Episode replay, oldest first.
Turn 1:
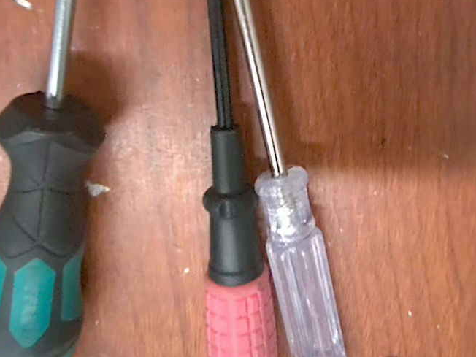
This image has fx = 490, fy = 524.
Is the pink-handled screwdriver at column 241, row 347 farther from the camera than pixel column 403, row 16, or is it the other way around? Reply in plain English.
Seen from the camera, of the pink-handled screwdriver at column 241, row 347 and pixel column 403, row 16 the further one is the pink-handled screwdriver at column 241, row 347.
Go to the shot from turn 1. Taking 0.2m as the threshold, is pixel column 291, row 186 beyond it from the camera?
No
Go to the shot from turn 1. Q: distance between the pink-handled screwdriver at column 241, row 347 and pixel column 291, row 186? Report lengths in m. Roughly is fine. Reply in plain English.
distance from the pink-handled screwdriver at column 241, row 347 to pixel column 291, row 186 is roughly 0.05m
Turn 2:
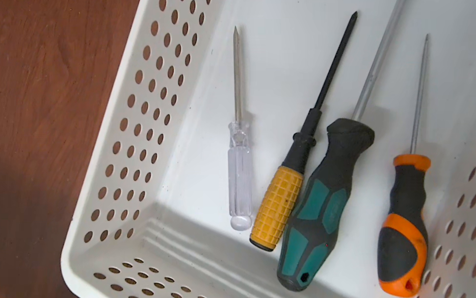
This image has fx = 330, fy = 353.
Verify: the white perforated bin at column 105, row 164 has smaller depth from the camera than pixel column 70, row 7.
Yes
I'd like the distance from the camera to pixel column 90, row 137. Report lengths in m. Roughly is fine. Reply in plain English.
From where the picture was taken, pixel column 90, row 137 is about 0.30m away.
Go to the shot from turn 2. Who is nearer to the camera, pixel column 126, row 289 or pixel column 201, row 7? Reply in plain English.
Checking pixel column 126, row 289 against pixel column 201, row 7, the one with less depth is pixel column 126, row 289.
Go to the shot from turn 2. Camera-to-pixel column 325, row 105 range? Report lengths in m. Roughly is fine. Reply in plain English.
The z-distance from the camera to pixel column 325, row 105 is 0.25m.
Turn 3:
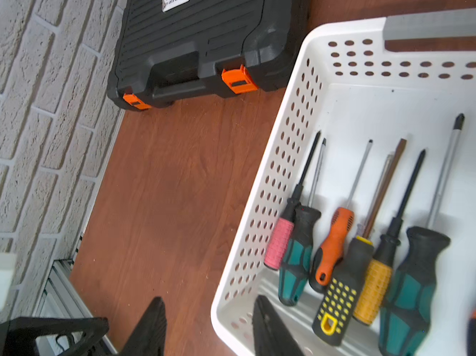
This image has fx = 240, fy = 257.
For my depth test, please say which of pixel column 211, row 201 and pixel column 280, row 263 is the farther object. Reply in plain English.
For pixel column 211, row 201 versus pixel column 280, row 263, the deeper object is pixel column 211, row 201.
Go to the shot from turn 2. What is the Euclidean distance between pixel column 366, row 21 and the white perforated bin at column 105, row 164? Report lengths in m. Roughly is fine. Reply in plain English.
The white perforated bin at column 105, row 164 lies at a distance from pixel column 366, row 21 of about 0.20m.
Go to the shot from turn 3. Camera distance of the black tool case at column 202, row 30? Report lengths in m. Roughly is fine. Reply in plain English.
Seen from the camera, the black tool case at column 202, row 30 lies at a depth of 0.34m.
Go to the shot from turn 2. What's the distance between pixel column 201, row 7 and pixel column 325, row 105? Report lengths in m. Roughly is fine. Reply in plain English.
Measured in 3D, the distance from pixel column 201, row 7 to pixel column 325, row 105 is 0.11m.
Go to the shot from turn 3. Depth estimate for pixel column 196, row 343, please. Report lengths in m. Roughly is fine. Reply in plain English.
The z-distance from the camera to pixel column 196, row 343 is 0.34m.
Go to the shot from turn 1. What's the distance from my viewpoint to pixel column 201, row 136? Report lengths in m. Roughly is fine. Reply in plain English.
Seen from the camera, pixel column 201, row 136 lies at a depth of 0.15m.
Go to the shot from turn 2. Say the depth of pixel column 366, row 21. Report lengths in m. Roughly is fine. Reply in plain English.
Pixel column 366, row 21 has a depth from the camera of 0.25m.
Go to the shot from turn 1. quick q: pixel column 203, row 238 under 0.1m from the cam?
No
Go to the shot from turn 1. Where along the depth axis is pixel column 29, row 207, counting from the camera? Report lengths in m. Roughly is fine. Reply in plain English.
From the lens, pixel column 29, row 207 is about 0.14m away.
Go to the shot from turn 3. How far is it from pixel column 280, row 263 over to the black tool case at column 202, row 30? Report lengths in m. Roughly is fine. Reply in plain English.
The distance from pixel column 280, row 263 to the black tool case at column 202, row 30 is 0.31m.
